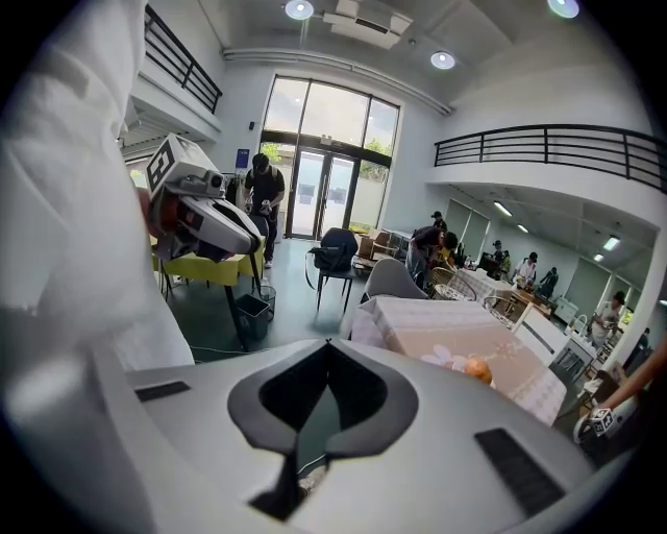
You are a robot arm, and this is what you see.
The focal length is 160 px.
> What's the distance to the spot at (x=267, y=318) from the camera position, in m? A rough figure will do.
1.2 m
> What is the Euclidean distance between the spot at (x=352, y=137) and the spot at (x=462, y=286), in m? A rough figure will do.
4.2 m
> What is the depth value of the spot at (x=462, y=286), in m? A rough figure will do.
1.7 m
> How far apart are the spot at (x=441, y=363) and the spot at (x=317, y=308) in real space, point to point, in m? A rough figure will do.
1.5 m
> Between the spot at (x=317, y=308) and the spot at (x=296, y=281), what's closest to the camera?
the spot at (x=317, y=308)
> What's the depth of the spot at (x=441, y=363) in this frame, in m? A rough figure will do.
0.4 m
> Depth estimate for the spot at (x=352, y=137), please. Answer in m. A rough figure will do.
3.4 m
